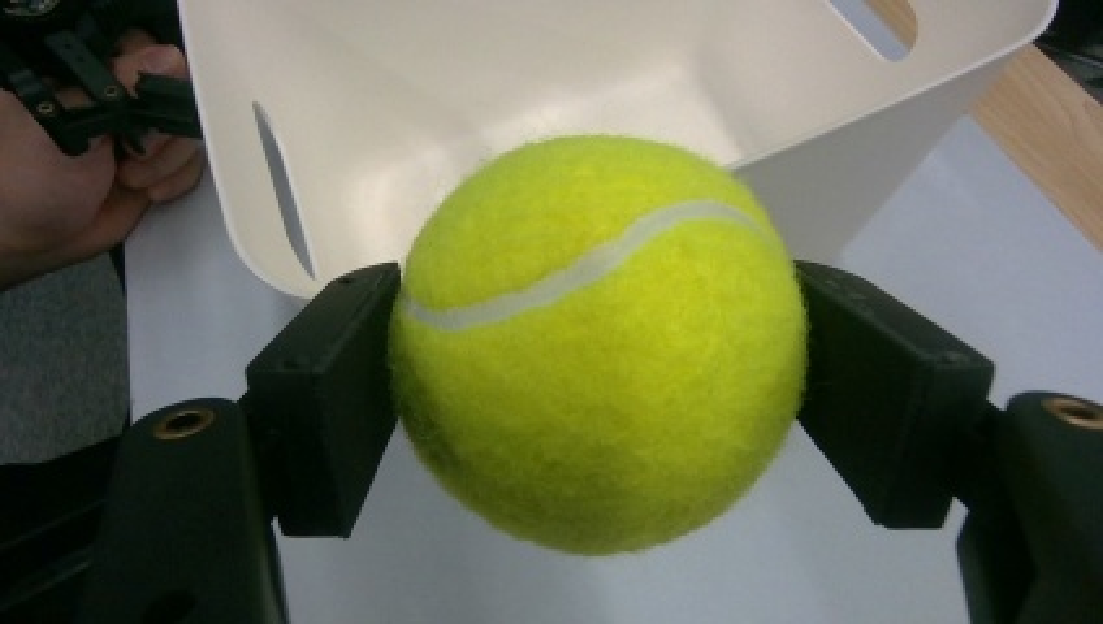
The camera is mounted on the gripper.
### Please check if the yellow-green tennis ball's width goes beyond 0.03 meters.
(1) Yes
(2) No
(1)

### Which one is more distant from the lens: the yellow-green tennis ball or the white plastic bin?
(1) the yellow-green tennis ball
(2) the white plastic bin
(2)

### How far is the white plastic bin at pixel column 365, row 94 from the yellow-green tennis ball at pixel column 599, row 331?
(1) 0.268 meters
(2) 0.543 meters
(1)

